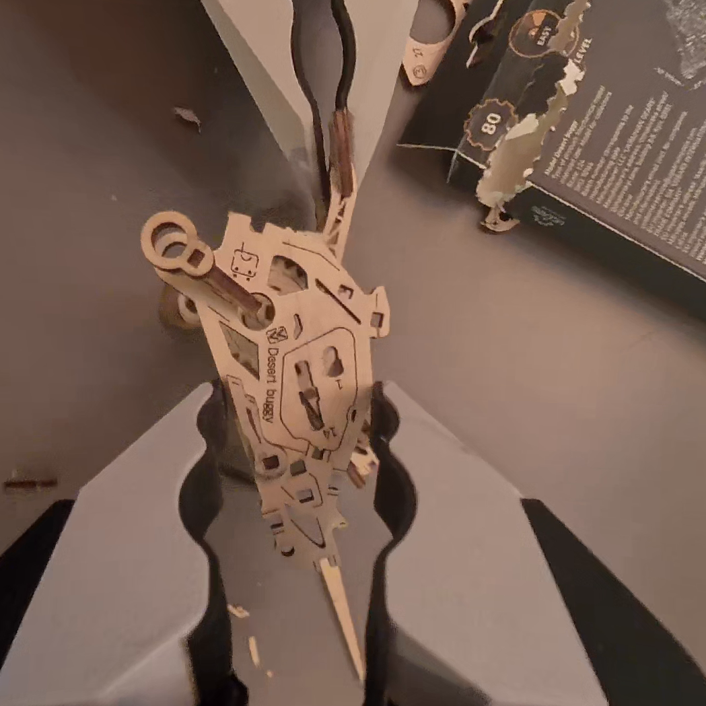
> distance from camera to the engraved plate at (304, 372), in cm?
14.4cm
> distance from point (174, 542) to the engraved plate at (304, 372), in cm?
7.2cm
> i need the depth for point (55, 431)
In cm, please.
19.5cm
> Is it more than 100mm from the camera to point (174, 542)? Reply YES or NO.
NO
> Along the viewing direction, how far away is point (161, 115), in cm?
21.9cm
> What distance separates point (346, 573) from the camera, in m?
0.203m
